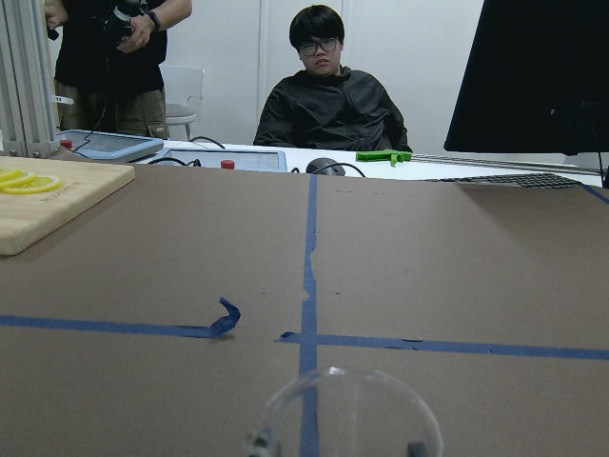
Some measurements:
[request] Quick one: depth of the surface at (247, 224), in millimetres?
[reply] 452
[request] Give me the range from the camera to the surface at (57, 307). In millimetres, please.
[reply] 293
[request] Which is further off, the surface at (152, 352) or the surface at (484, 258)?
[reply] surface at (484, 258)
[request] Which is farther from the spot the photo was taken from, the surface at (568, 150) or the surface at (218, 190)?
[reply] surface at (568, 150)
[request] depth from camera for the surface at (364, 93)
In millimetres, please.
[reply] 1698
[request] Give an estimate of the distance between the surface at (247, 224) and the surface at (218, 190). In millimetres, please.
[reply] 119
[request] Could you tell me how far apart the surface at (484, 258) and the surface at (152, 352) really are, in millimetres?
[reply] 301
